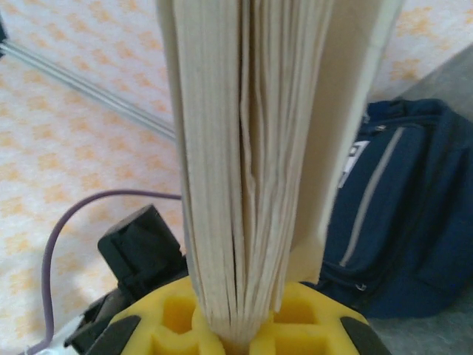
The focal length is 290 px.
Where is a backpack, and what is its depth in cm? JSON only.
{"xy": [397, 257], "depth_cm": 31.9}
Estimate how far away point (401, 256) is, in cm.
31.6
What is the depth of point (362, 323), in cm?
6.1
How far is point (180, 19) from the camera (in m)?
0.05
